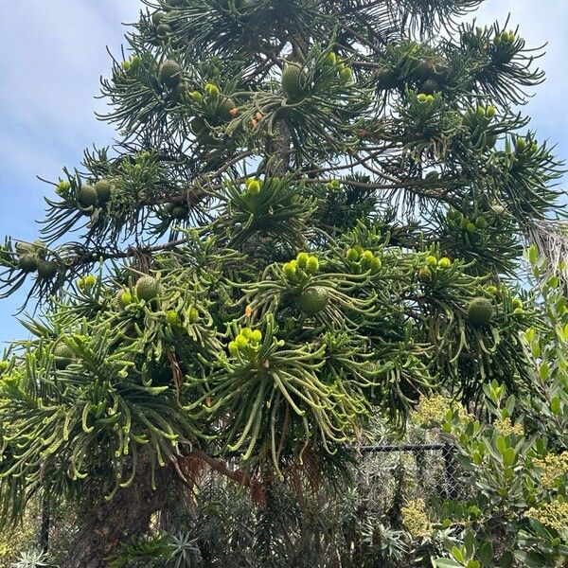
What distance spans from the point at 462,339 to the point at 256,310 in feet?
3.60

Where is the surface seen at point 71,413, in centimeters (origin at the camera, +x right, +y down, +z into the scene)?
(-91, 55, 252)

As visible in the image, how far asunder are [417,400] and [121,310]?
1.74 meters

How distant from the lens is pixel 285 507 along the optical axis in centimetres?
470

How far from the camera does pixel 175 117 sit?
3998 millimetres

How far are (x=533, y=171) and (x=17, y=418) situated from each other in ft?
11.2

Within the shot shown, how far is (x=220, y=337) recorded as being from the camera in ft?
10.2

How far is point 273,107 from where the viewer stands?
3.44 m

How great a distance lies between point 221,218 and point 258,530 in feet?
8.85

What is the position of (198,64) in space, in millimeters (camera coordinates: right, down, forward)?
(-600, -1534, 4137)

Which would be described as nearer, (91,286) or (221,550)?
(91,286)

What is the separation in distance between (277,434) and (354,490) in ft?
6.41

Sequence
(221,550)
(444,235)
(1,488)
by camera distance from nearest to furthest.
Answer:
(1,488) < (444,235) < (221,550)

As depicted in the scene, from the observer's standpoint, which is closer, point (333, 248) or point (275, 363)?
point (275, 363)

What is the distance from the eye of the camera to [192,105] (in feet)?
12.0

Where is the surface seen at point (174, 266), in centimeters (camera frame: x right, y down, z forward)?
(-61, -10, 330)

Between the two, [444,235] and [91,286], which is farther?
[444,235]

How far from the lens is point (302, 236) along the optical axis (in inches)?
134

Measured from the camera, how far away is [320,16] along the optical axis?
14.5 feet

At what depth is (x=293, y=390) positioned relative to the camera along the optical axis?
2.38m

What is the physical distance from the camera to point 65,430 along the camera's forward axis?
2391 millimetres

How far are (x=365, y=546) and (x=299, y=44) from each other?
3930mm

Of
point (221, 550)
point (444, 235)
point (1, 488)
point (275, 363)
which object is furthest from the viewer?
point (221, 550)
